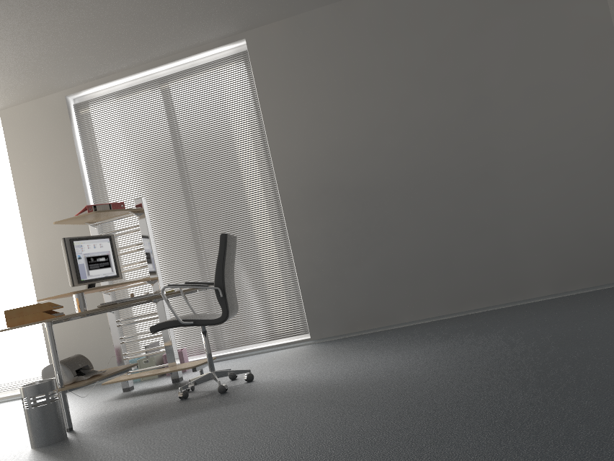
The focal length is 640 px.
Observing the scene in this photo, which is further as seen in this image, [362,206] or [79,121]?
[79,121]

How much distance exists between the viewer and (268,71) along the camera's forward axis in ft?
19.7

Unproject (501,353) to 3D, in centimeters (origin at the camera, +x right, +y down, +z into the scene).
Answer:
(108, 68, 353)

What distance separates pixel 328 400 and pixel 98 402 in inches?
103

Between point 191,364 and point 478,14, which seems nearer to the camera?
point 191,364

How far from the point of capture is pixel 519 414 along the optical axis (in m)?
2.36

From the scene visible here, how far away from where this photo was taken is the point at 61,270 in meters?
6.58

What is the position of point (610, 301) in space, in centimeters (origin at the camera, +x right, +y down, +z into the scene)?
(214, 50, 449)

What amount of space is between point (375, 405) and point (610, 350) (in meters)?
1.16

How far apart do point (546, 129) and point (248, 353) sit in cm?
333

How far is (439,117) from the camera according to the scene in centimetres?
559

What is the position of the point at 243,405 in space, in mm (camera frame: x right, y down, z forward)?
(-368, 1011, 3686)

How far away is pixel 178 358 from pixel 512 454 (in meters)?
3.83

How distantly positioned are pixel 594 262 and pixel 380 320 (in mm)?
1871

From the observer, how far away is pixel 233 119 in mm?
6158

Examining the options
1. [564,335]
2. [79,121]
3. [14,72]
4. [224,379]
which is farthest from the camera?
[79,121]

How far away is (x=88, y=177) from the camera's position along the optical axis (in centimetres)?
657

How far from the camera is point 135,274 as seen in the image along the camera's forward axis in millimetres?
6432

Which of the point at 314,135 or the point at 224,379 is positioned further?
the point at 314,135

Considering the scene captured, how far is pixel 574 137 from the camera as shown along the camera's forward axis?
531 cm

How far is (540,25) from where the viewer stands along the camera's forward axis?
537 cm

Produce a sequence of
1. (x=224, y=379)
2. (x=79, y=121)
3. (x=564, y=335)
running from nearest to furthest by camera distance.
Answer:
1. (x=564, y=335)
2. (x=224, y=379)
3. (x=79, y=121)

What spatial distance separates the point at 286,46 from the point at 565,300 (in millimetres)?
3310
